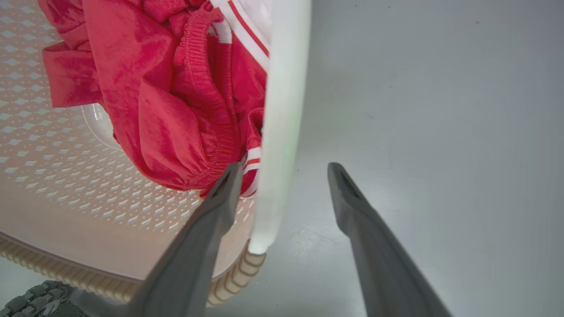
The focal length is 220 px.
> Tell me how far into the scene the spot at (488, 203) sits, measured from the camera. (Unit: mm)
around 237mm
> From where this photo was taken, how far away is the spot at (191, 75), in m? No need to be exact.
around 0.17m
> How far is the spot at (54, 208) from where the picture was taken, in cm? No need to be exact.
around 18cm
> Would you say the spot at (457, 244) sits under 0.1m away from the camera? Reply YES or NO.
NO
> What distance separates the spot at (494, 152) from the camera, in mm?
around 221mm
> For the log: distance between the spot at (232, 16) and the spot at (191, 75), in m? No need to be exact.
around 0.06m
